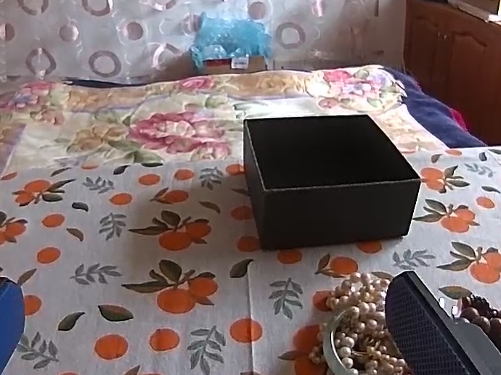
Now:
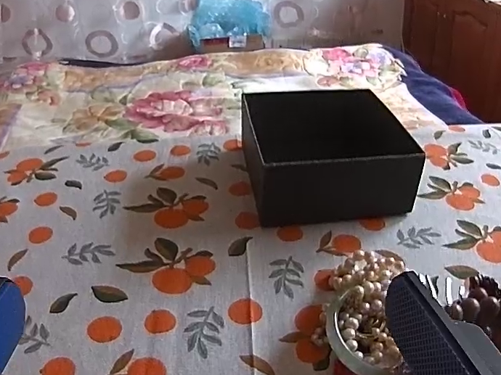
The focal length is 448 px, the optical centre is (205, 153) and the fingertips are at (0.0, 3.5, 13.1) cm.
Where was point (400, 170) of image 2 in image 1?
[396, 195]
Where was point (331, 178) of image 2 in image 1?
[329, 204]
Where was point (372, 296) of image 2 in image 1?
[367, 316]
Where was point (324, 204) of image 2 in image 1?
[323, 228]
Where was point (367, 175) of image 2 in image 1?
[364, 199]
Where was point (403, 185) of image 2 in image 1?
[399, 209]
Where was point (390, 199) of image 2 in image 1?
[386, 223]
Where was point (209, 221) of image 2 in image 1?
[211, 244]
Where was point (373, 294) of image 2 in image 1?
[368, 314]
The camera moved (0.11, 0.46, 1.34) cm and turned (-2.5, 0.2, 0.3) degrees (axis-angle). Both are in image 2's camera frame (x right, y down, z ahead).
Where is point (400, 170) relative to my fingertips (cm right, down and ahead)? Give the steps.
Match in image 1: (396, 195)
Lens distortion: too large to triangulate
Depth ≈ 31.0 cm
Right of the camera ≈ 14.5 cm
Down from the camera ≈ 1.3 cm
Offset = (right, down, depth) - fingertips = (14.5, 1.3, 31.0) - (0.0, 3.5, 13.1) = (14.5, -2.2, 17.9) cm
Is that point where the fingertips would close? no
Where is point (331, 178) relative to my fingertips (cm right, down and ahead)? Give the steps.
Match in image 1: (329, 204)
Lens distortion: small
With the camera's turn undone = (329, 204) rotated by (2.5, -0.2, -0.3) degrees = (327, 184)
Parallax in y = 184 - 178 = 6 px, too small to triangulate
Depth ≈ 31.0 cm
Right of the camera ≈ 9.0 cm
Down from the camera ≈ 1.8 cm
Offset = (right, down, depth) - fingertips = (9.0, 1.8, 31.0) - (0.0, 3.5, 13.1) = (9.0, -1.7, 17.9) cm
Is that point where the fingertips would close? no
